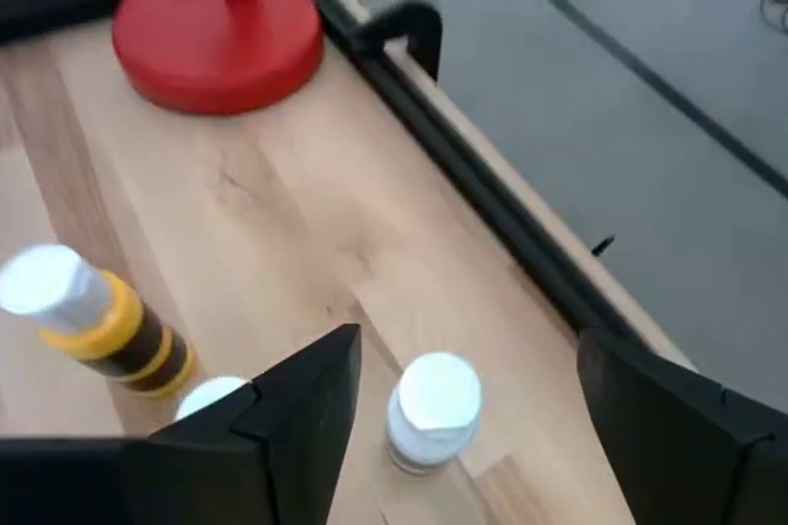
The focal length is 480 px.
If the arm was aimed at the white bottle located at x=435, y=401 but stopped at the white cap located at x=50, y=286, on which side of its target did it miss, left or right? Answer in JSON.
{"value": "left"}
If a caption for this image read 'the white bottle located at x=435, y=401 is on the right, the white cap located at x=50, y=286 is on the left', would the caption contain an error? Answer in JSON.
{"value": "no"}
Suppose the image is rotated 180 degrees. Which of the white cap located at x=50, y=286 or the white bottle located at x=435, y=401 would end up nearer the top edge? Answer in JSON.
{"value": "the white bottle"}
